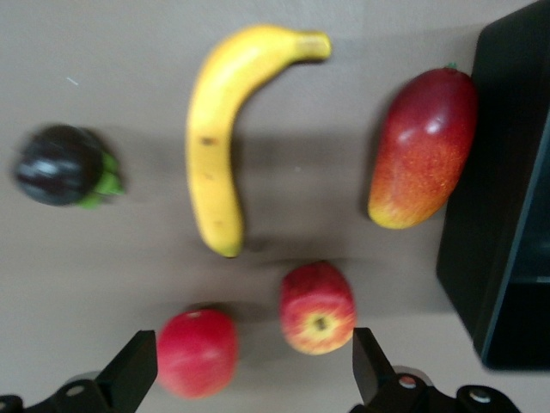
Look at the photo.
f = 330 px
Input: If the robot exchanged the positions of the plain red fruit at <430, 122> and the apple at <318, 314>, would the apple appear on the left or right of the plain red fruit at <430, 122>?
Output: right
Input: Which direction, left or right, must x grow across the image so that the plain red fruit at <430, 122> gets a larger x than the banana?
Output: right
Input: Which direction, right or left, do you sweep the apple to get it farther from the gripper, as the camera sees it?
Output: right
